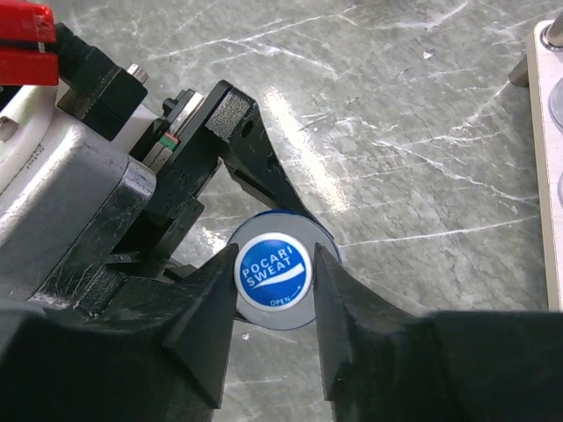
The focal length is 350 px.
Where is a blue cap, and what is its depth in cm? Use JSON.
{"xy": [273, 264], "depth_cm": 12.8}
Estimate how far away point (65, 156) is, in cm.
7.2
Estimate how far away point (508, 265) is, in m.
0.351
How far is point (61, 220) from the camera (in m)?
0.075
